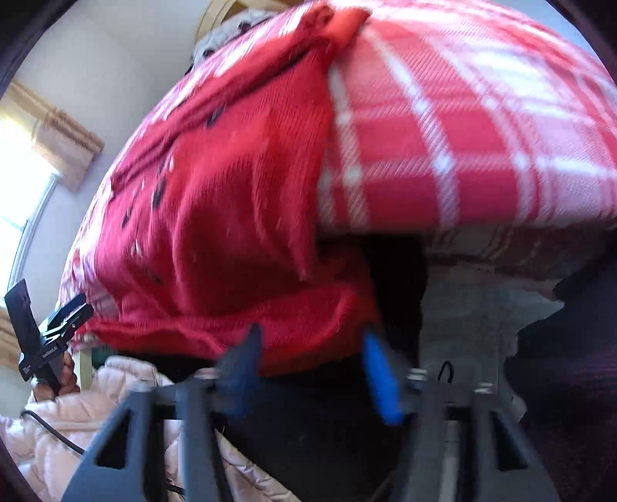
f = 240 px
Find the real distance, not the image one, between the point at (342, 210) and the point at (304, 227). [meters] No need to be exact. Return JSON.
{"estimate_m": 0.02}

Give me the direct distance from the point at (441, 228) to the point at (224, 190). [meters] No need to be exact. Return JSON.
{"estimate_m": 0.10}

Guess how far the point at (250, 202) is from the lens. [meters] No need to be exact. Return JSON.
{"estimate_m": 0.10}

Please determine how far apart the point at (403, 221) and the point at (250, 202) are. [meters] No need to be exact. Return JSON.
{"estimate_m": 0.07}

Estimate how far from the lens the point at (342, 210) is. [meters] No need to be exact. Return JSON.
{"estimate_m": 0.10}

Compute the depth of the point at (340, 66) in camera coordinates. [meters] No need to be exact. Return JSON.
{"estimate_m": 0.12}

